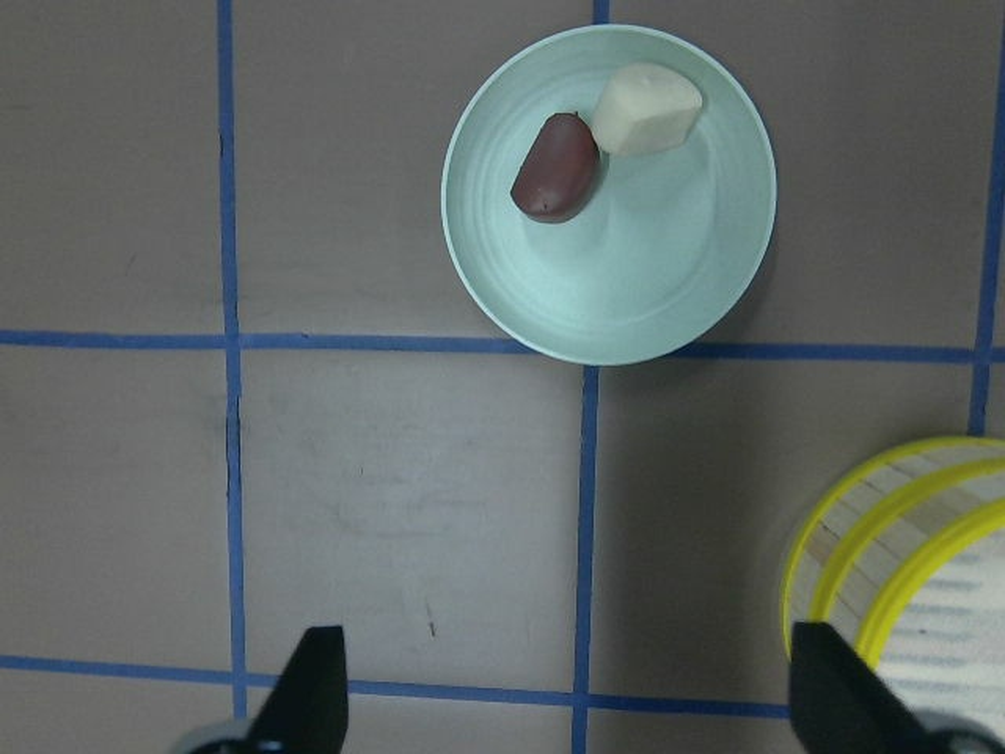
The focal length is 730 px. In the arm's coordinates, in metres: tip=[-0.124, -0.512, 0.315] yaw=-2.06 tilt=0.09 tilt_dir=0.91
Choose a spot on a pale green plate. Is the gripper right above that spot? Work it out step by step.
Pale green plate: at (619, 283)
Going straight down, the gripper lands at: (571, 423)
Gap right in the image ≈ 0.031 m
Gap up in the image ≈ 0.090 m
Image right, in the arm's axes = (cos(yaw), sin(yaw)) = (cos(-2.06), sin(-2.06)) = (-0.470, -0.883)
Image up, in the arm's axes = (-sin(yaw), cos(yaw)) = (0.883, -0.470)
Move = gap right × image right + gap up × image up = 0.031 × (-0.470, -0.883) + 0.090 × (0.883, -0.470) = (0.065, -0.070) m
New position = tip + move = (-0.124, -0.512) + (0.065, -0.070) = (-0.059, -0.582) m
Distance to move = √(0.065² + (-0.070)²) = 0.096 m
Lined up (within 0.02 m)? 0.096 ≥ 0.02, so no
